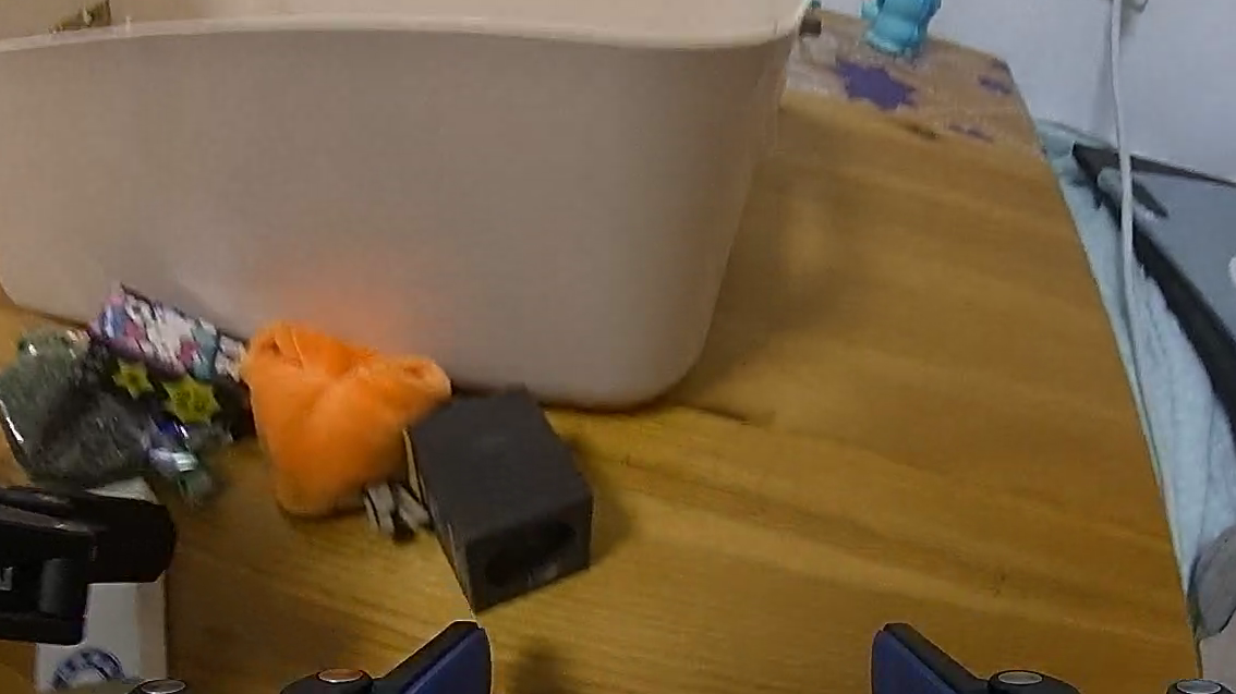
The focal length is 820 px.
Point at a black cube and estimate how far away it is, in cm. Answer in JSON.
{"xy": [507, 492], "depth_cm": 18.1}
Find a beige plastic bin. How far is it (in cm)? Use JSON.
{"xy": [372, 142], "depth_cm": 16.4}
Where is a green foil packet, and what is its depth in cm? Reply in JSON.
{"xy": [60, 415], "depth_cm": 18.4}
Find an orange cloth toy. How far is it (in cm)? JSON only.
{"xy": [328, 415], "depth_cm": 19.1}
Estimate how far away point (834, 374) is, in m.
0.27
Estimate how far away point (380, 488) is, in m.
0.20
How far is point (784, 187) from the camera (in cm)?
35.6
